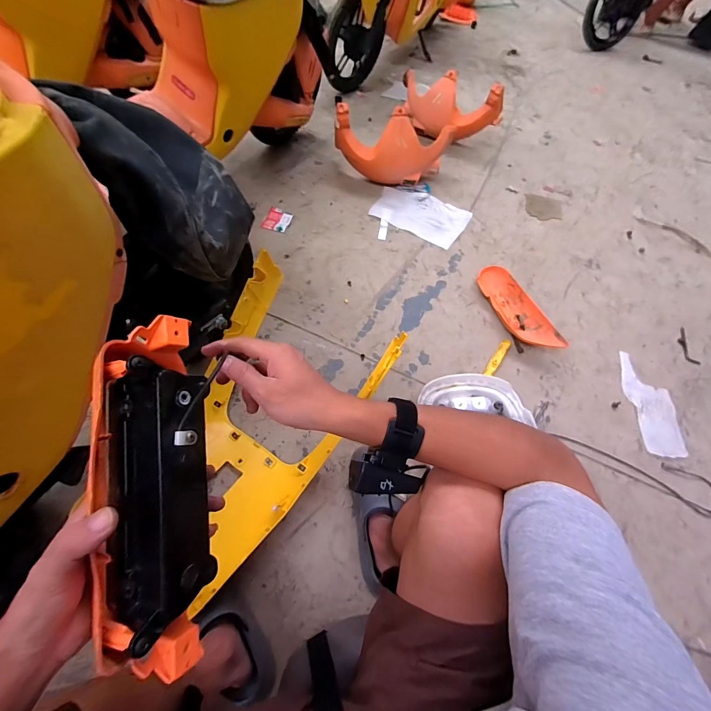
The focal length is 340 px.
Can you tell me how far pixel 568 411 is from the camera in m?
0.860

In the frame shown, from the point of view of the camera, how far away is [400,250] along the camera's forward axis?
112.0cm

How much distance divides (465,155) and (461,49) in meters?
1.163

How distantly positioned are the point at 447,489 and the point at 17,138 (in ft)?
1.554

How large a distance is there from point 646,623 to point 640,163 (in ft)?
6.489

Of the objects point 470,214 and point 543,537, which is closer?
point 543,537

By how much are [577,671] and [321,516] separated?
57.5 cm

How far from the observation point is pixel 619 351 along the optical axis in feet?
3.172

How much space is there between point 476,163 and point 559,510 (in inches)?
59.77

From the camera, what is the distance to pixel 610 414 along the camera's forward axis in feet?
2.838

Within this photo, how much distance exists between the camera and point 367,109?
62.00 inches

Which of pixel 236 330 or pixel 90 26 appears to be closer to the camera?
pixel 236 330

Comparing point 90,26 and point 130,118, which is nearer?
point 130,118

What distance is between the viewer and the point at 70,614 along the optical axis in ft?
0.775

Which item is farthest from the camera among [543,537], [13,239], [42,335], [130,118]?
[130,118]

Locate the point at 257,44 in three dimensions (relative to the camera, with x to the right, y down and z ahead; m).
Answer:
(-0.257, -0.818, 0.894)

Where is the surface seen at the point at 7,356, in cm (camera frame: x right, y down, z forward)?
(-35.1, 0.1, 34.2)

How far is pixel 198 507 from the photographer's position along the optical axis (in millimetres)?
269

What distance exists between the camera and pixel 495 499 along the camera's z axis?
0.313 meters

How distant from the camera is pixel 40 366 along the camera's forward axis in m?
0.383

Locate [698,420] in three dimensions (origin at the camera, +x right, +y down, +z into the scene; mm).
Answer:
(881, 167, 873)

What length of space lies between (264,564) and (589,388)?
34.92 inches

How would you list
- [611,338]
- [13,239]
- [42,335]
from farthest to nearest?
[611,338]
[42,335]
[13,239]
